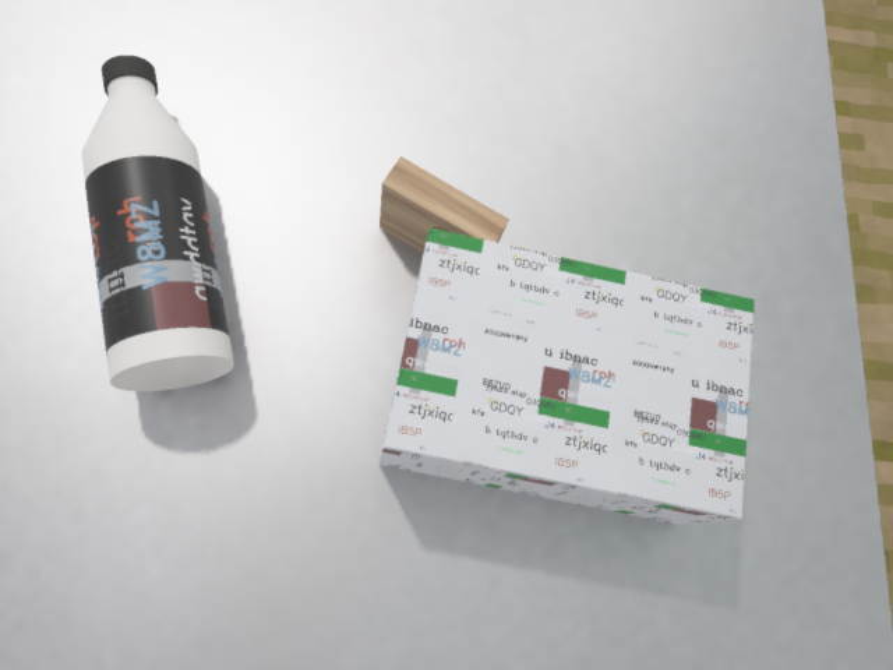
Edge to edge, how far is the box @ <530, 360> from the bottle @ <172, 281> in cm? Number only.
8.9
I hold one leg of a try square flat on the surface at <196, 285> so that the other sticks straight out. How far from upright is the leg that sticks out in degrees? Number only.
45
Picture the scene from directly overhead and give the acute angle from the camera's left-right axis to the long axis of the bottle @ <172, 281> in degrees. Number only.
76
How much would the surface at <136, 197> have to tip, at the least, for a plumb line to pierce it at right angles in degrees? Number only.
1
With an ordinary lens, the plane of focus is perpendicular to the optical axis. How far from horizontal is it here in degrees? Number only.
18
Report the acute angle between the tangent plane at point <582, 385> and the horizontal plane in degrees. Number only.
0
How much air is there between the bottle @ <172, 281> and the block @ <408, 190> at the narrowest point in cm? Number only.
9.8
